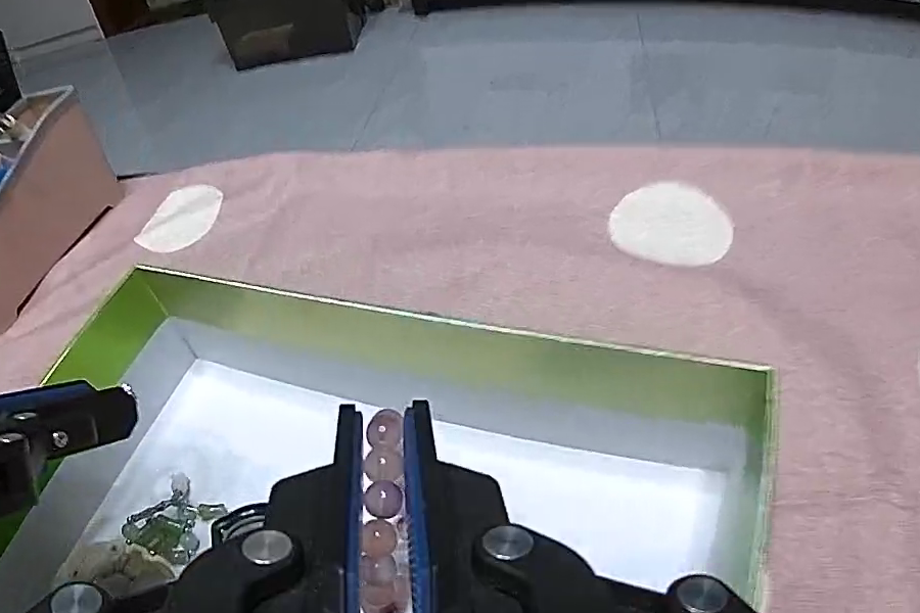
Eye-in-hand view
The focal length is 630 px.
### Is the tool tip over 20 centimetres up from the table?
No.

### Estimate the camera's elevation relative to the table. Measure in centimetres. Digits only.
23.9

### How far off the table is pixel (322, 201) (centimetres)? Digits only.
0.0

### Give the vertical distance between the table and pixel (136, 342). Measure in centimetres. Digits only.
4.3

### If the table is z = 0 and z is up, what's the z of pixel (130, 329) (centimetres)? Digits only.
5.1

